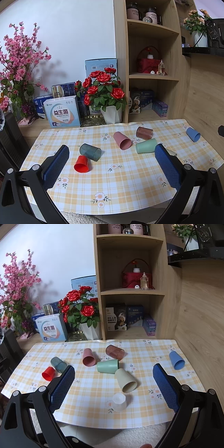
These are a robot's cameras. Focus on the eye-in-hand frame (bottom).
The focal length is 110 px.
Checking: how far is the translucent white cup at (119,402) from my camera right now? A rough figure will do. 32 cm
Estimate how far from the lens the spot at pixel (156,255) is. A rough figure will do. 56 cm
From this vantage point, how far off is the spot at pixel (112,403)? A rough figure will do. 34 cm
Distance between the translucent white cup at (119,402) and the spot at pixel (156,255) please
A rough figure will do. 91 cm
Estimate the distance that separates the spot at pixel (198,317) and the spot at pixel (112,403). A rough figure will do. 59 cm
